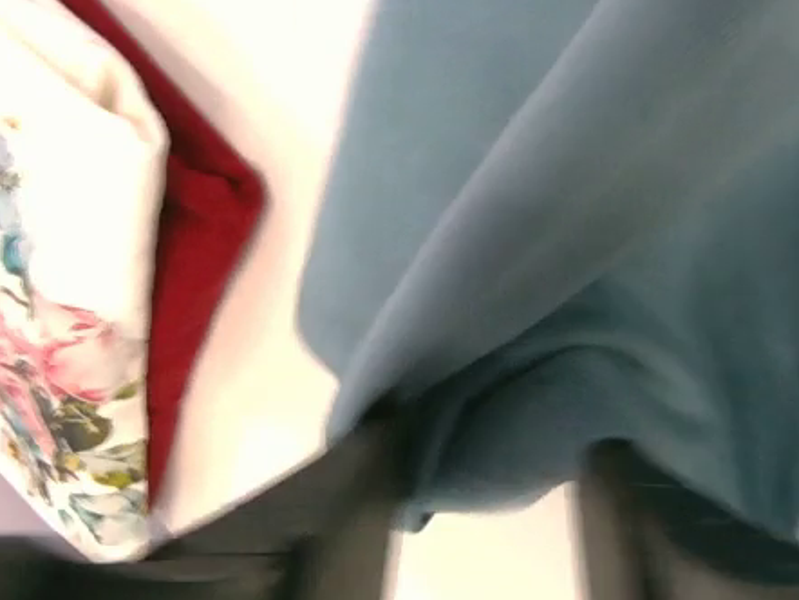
Before grasping the cloth seen at [684, 188], does the gripper need to go left? Write 1 for yes and 0 for no.
=> 0
Determine if the end effector, advanced 3.1 inches along its pointing direction, would still be short of the cloth seen at [684, 188]. Write 1 for yes and 0 for no.
=> 0
